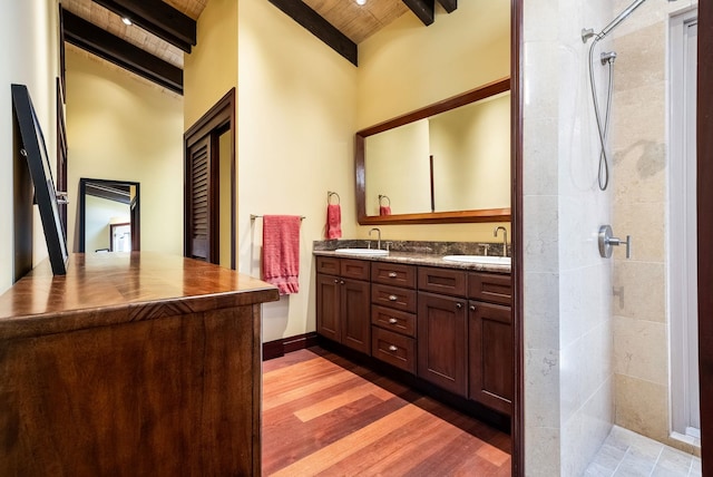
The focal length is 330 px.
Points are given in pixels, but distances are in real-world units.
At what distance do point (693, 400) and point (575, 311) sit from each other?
0.90 meters

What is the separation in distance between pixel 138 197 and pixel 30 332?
5359mm

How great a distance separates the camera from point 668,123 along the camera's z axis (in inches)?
63.4

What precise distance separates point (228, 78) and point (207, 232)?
1.53m

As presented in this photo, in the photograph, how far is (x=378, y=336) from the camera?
8.03 feet

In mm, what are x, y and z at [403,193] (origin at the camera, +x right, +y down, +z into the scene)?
(431, -411, 3016)

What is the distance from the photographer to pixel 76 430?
50 centimetres

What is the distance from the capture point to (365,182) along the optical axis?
338 centimetres

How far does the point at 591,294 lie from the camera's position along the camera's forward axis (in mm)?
1518

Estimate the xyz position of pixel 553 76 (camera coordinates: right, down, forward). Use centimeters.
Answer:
(74, -61, 125)

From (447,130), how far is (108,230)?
4965 millimetres

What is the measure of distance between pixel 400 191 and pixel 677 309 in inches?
78.9

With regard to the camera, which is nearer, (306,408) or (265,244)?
(306,408)

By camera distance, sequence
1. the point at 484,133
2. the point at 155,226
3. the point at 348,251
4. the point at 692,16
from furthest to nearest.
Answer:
the point at 155,226 → the point at 348,251 → the point at 484,133 → the point at 692,16

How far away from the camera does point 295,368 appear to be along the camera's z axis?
2590 millimetres

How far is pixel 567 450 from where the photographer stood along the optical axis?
51.3 inches

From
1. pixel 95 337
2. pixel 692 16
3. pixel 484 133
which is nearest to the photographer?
pixel 95 337

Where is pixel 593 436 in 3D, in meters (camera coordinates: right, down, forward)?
(1.10, 0.92, 1.54)

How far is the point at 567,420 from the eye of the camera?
4.27ft

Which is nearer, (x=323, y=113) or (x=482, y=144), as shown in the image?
(x=482, y=144)

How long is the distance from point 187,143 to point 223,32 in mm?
1580

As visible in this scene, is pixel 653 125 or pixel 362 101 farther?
pixel 362 101

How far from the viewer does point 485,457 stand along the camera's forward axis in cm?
158
